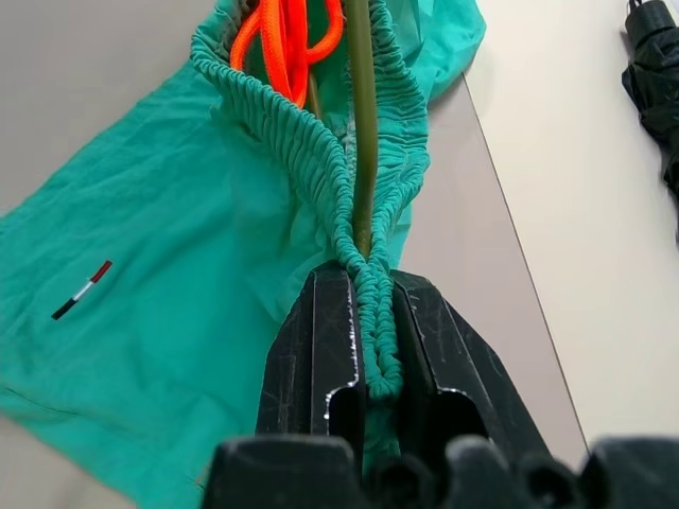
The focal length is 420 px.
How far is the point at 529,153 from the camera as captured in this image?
35.9 cm

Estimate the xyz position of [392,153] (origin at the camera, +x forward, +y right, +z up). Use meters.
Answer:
(0.130, 0.018, 0.031)

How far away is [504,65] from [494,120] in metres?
0.08

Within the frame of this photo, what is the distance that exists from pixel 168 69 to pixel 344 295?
26.2 cm

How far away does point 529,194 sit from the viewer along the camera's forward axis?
338 mm

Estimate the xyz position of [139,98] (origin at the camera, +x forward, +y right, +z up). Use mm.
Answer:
(259, -121, 96)

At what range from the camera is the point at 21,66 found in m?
0.24

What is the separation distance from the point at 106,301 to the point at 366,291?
0.18m

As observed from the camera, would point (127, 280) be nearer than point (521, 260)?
Yes

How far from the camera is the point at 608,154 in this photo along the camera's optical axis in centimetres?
39.5

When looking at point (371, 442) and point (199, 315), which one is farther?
point (199, 315)

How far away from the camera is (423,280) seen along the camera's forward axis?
0.253ft

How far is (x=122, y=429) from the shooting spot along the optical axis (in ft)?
0.61

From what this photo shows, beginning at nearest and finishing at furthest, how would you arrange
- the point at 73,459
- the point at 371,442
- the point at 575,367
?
the point at 371,442 → the point at 73,459 → the point at 575,367

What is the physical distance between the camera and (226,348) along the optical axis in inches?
8.37

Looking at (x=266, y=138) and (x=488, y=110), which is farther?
(x=488, y=110)

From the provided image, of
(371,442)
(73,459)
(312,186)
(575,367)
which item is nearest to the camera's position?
(371,442)

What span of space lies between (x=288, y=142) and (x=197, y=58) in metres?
0.04

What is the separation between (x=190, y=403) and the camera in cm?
19.9

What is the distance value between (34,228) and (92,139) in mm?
61

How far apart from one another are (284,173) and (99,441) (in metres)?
0.15

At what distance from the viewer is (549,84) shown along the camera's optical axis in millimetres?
409

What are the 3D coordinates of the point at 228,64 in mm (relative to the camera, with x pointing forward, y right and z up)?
(132, -33, 60)
